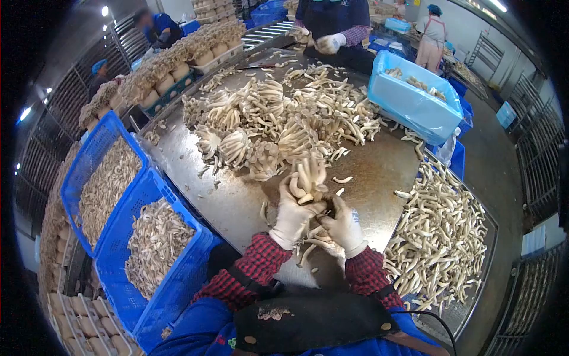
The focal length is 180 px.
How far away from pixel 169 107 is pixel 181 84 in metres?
0.197

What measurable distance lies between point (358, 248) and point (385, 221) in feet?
1.005

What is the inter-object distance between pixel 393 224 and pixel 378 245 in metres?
0.100

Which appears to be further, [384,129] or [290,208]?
[384,129]

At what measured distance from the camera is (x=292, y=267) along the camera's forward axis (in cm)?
51.6

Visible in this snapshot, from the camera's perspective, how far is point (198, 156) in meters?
0.727

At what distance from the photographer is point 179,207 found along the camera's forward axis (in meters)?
0.492

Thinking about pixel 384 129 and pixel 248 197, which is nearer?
pixel 248 197

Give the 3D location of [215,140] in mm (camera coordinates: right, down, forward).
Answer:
(-304, -182, 666)

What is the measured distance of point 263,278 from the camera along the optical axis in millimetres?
327

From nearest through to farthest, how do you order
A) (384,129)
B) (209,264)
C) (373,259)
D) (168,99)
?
1. (373,259)
2. (209,264)
3. (384,129)
4. (168,99)

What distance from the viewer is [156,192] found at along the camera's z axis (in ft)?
2.114

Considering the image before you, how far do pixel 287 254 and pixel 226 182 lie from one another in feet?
1.360

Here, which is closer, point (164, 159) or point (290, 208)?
point (290, 208)

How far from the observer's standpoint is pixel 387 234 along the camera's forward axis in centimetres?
54.3

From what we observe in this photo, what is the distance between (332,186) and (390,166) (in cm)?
26.5

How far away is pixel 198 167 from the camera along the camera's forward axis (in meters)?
0.698

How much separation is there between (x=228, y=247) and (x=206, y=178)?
0.282m

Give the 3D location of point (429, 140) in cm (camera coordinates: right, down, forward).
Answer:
(61.9, -20.5, 62.9)

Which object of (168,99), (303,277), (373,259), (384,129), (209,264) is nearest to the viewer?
(373,259)

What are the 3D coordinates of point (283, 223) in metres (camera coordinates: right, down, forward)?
(-0.017, 0.074, 0.360)

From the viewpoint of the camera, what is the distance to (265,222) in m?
0.589

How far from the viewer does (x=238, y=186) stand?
25.56 inches
